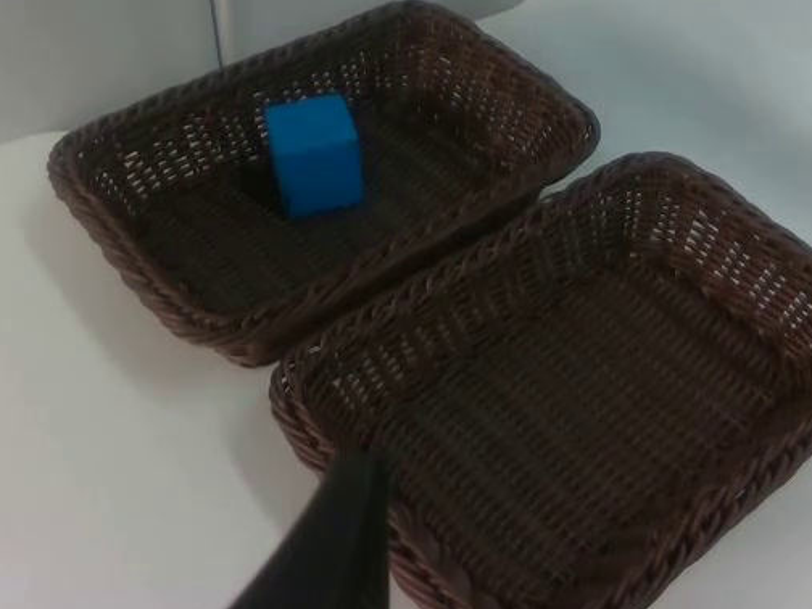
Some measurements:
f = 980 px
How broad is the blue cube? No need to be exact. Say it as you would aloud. Five centimetres.
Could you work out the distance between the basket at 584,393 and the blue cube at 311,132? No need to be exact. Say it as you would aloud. Twenty-two centimetres.
